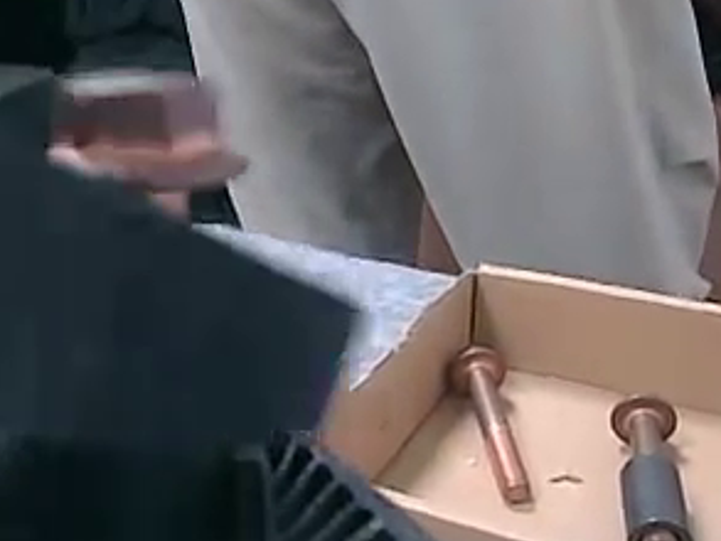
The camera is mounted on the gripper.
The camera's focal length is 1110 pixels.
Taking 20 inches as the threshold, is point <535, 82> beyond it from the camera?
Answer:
Yes
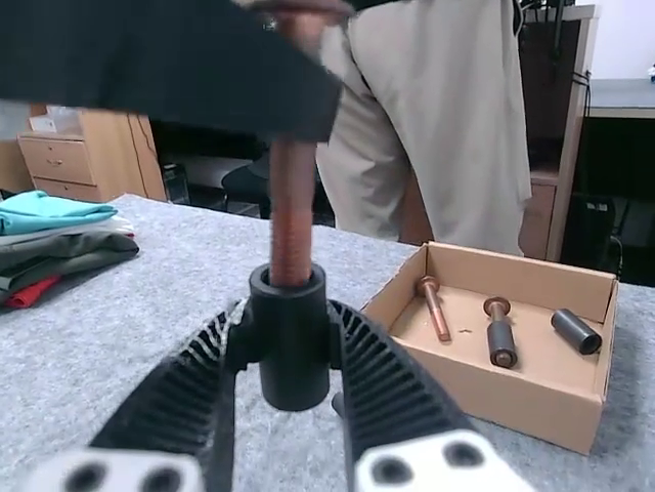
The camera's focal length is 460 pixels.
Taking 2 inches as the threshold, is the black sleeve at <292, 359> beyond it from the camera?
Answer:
Yes
